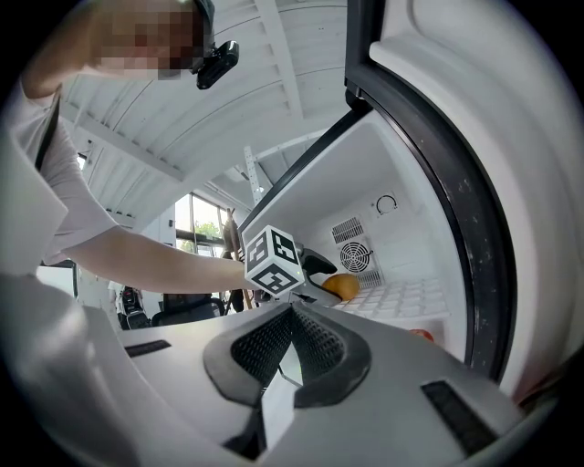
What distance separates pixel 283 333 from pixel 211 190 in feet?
19.389

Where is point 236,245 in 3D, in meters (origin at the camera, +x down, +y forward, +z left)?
(0.089, 1.046, 0.442)

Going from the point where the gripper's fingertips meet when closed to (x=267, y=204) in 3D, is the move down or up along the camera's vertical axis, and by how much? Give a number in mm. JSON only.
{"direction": "up", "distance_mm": 111}

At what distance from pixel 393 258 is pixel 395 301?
0.391ft

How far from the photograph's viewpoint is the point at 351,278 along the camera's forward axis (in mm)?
258

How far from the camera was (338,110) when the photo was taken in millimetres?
1330

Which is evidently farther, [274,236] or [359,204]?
[359,204]

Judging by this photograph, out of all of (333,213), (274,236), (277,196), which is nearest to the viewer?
(274,236)

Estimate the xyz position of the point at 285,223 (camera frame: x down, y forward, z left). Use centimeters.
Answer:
(-3.1, 36.0, 2.0)

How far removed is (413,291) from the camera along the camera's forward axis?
7.27 inches

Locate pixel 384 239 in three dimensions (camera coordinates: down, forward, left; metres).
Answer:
(0.011, 0.285, -0.213)

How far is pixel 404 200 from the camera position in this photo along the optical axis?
24.4 centimetres

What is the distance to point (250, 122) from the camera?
4.606 ft

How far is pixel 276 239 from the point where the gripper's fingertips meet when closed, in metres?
0.111

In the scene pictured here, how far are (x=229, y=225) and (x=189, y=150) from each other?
55.94 inches

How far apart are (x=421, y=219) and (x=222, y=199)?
624.2 cm

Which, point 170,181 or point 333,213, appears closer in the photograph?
point 333,213

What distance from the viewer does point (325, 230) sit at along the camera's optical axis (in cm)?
40.7

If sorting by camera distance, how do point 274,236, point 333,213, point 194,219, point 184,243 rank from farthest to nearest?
point 194,219 > point 184,243 > point 333,213 > point 274,236

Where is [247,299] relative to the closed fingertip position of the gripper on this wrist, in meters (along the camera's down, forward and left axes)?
(0.431, 0.837, 0.326)

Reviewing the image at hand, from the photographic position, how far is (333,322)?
72 millimetres

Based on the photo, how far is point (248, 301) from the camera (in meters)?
0.940

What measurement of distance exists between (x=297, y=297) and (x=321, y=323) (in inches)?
6.99

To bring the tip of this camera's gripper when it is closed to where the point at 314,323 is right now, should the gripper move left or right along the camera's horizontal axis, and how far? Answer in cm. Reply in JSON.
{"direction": "right", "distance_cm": 2.0}

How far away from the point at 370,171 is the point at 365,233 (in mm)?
160

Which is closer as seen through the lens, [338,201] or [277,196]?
[277,196]

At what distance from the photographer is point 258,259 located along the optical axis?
191 millimetres
